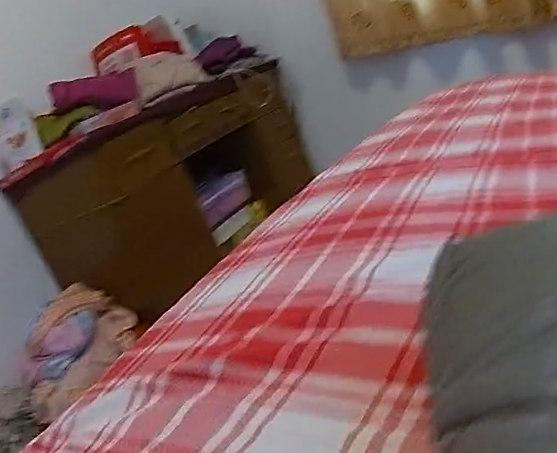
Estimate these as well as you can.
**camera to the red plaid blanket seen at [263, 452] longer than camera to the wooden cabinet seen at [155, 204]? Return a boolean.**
false

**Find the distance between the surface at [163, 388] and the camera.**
0.32 meters

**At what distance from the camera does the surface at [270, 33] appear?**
2.28 meters

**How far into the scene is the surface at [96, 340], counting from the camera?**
1.53 meters

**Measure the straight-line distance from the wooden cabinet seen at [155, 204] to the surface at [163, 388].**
1.35 meters

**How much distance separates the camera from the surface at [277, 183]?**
2.17 meters

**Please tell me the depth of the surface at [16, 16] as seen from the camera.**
1.83 meters

